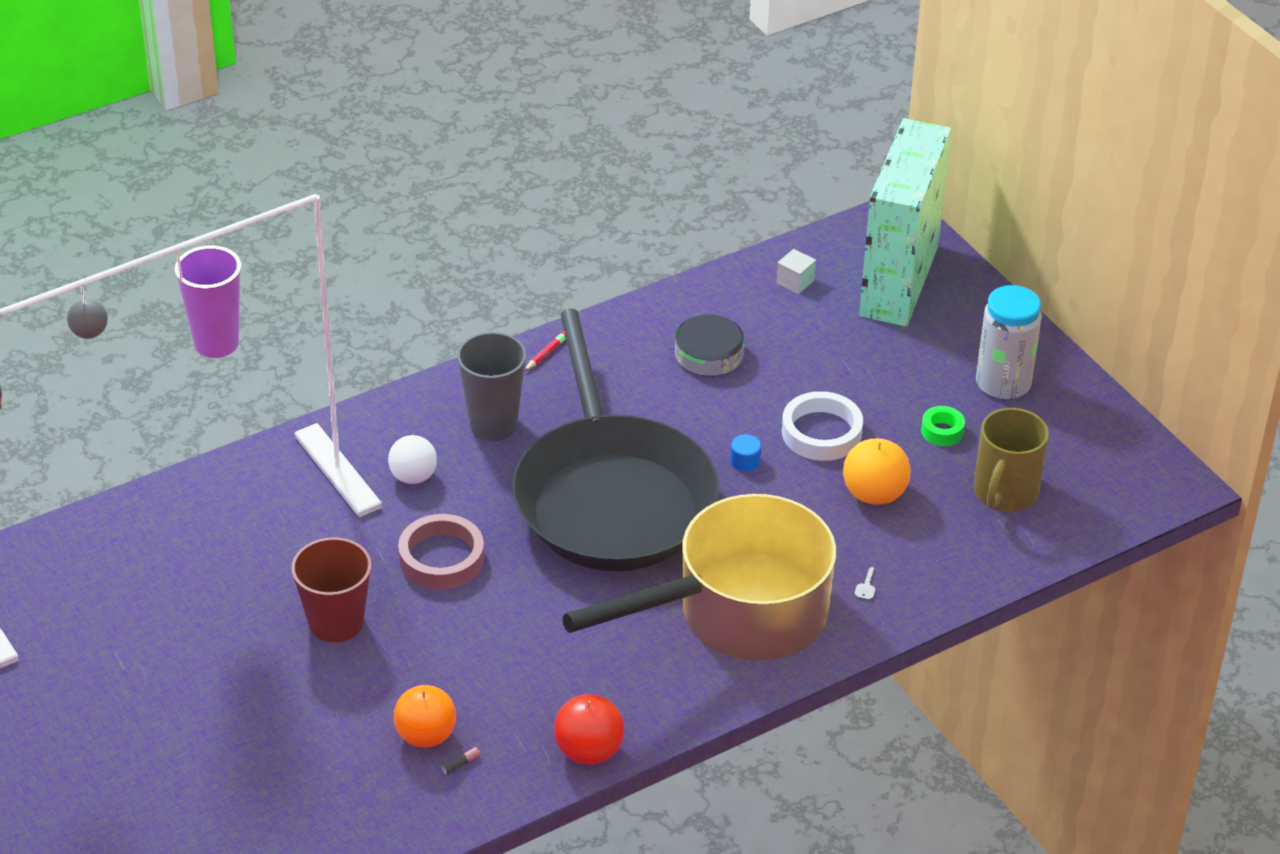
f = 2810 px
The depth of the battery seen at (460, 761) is 300 centimetres.
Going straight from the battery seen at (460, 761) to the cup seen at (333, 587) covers 28 centimetres.
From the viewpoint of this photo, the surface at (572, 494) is 331 centimetres away.
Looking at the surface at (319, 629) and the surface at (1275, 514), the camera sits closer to the surface at (319, 629).
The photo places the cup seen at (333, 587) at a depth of 316 centimetres.
